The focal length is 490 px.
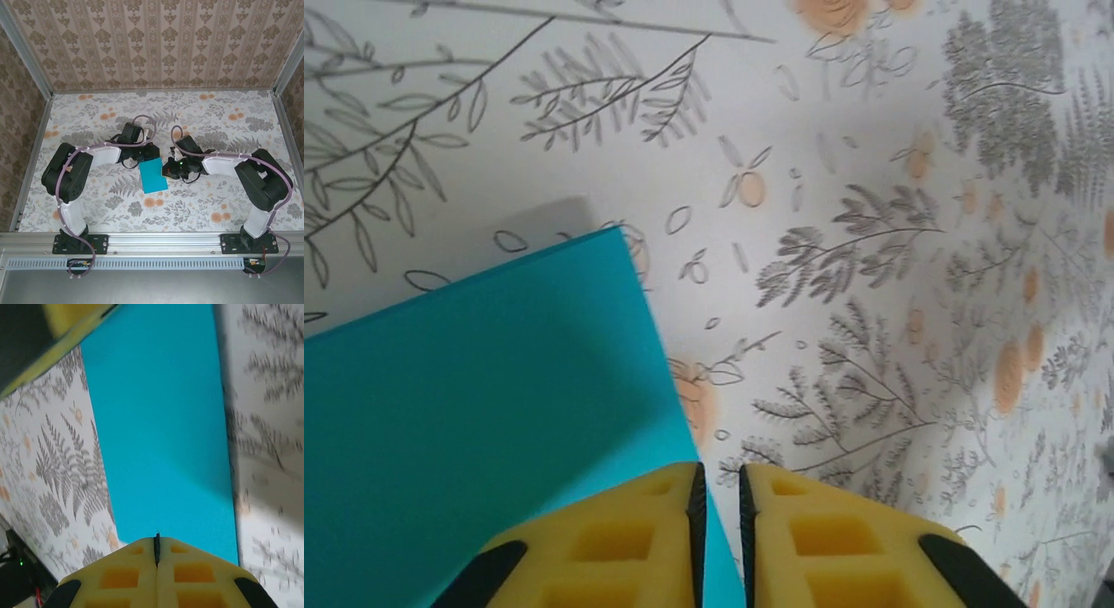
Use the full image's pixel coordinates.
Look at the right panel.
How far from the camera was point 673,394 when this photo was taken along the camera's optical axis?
116 mm

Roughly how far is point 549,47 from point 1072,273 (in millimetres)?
357

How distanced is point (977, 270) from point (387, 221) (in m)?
0.23

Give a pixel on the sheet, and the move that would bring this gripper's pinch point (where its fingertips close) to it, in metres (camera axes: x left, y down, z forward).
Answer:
(493,405), offset (0.042, -0.016, -0.004)

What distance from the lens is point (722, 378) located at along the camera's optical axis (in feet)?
0.42

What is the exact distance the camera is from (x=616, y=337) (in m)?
0.10

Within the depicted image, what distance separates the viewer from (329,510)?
0.248ft

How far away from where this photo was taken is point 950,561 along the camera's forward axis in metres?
0.06

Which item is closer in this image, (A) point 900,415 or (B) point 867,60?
(B) point 867,60

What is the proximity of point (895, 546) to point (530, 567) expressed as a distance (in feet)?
0.15

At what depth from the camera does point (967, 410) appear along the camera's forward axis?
0.753ft

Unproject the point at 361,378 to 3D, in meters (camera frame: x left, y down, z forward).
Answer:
(0.055, 0.011, 0.077)

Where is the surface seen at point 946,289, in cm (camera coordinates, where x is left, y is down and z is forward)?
(-9.9, -0.7, 20.8)

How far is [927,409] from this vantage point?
203 millimetres

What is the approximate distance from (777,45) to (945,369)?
150 millimetres

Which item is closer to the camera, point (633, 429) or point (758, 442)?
point (633, 429)

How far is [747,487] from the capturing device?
82mm

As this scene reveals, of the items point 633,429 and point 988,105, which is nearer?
point 633,429
